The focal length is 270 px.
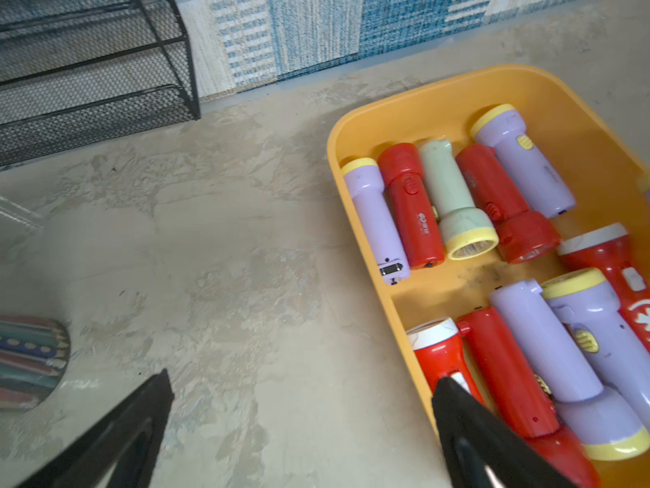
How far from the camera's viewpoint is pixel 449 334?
0.228m

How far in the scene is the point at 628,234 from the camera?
263 millimetres

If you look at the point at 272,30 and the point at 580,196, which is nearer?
the point at 580,196

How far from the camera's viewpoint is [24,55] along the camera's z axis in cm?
27.8

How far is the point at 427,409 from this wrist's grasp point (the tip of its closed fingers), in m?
0.128

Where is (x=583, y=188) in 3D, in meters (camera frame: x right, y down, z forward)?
(0.257, -0.052, 0.290)

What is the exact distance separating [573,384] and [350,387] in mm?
171

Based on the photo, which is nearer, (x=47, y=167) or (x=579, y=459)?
(x=579, y=459)

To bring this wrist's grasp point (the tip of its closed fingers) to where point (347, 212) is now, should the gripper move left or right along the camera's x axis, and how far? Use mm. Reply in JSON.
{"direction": "right", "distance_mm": 26}

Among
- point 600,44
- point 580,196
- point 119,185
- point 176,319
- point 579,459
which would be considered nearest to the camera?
point 579,459

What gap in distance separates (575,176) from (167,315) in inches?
17.26

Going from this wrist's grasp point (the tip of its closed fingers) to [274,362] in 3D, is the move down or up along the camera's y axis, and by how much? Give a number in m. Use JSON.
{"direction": "down", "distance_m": 0.057}

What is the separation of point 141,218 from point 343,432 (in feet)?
1.007

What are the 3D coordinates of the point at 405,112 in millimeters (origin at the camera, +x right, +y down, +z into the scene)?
(84, -130, 291)

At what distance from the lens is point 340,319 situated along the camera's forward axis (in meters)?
0.273

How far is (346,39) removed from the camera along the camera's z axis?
0.396 m

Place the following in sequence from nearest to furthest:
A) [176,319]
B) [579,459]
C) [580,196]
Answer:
[579,459], [176,319], [580,196]

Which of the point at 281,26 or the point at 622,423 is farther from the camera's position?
the point at 281,26

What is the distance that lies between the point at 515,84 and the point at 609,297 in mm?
209

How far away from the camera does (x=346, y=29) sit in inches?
15.16

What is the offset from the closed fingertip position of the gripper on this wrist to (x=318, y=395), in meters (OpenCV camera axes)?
(0.000, 0.080, 0.154)

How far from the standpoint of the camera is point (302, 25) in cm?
36.3

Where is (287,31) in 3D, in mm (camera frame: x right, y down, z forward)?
(-52, -271, 363)

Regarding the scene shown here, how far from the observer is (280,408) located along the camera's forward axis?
246 mm

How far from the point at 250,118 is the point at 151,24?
0.139 m

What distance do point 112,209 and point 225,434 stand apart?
0.905ft

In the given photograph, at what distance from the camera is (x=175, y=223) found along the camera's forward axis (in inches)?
12.24
